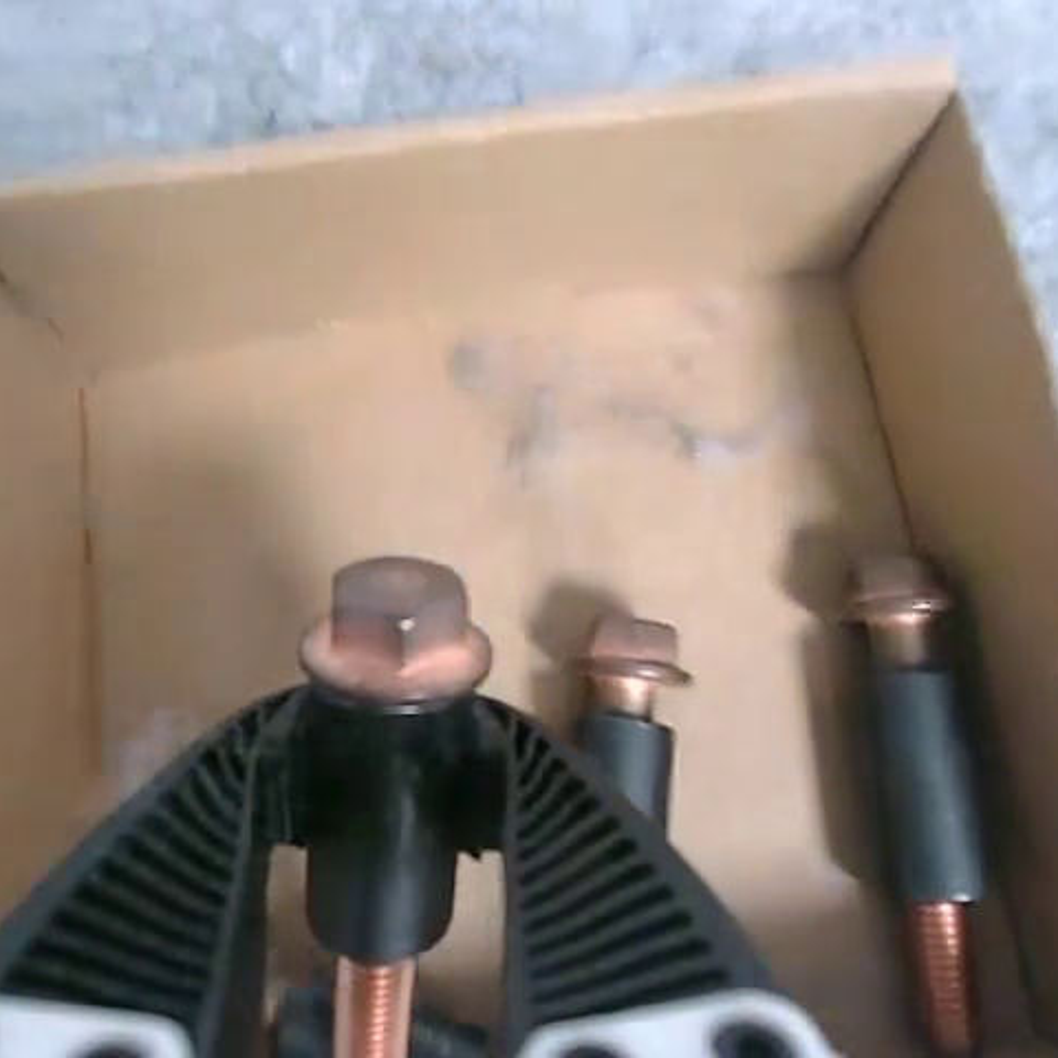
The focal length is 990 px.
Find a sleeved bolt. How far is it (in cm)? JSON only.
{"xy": [391, 651], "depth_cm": 10.6}
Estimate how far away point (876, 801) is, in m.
0.171
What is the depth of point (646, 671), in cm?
16.7
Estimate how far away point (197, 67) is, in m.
0.222
